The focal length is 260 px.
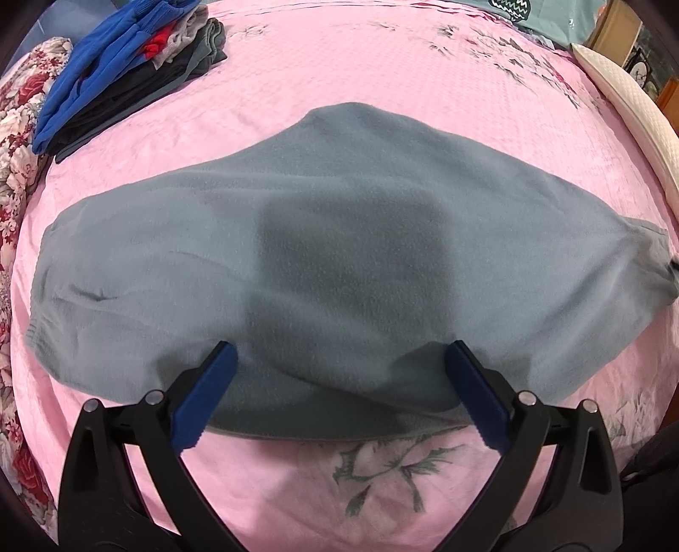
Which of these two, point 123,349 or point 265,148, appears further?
point 265,148

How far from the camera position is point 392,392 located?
102mm

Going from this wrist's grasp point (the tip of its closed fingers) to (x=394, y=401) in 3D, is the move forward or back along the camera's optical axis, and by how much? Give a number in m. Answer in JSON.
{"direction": "back", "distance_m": 0.029}

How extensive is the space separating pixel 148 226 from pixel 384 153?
0.148m

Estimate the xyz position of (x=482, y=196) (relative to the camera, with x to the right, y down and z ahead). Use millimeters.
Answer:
(83, -42, 130)

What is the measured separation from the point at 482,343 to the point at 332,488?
0.326 ft

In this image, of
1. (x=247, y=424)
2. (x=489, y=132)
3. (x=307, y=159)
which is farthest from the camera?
(x=489, y=132)

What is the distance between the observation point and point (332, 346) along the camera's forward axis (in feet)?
0.356

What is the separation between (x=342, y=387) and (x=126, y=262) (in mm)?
143

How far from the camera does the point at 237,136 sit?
0.525 feet

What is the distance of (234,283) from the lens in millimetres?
115

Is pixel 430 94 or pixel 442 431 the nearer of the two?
pixel 442 431

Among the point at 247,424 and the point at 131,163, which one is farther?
the point at 131,163

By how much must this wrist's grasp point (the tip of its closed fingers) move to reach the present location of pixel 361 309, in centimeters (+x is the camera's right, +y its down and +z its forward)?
(1.0, -1.7, -1.7)

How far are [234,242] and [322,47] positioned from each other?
24.3 cm

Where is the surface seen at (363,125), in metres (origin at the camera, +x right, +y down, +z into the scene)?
(0.014, -0.086, 0.139)

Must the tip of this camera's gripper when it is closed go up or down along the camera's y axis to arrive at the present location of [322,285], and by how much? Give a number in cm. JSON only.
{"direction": "up", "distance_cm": 2.8}

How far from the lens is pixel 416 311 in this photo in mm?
114

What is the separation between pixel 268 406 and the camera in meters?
0.100

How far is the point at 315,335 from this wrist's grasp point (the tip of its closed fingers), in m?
0.024

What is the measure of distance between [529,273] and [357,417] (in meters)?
0.120

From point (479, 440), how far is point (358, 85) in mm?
260

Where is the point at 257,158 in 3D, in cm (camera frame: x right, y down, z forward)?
(-4.8, -6.6, 13.9)

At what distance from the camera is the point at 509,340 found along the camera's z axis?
0.359ft

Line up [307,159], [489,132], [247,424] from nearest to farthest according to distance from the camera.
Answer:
1. [247,424]
2. [307,159]
3. [489,132]

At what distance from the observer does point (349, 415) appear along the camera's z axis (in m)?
0.100

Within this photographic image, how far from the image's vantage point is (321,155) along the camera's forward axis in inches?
5.47
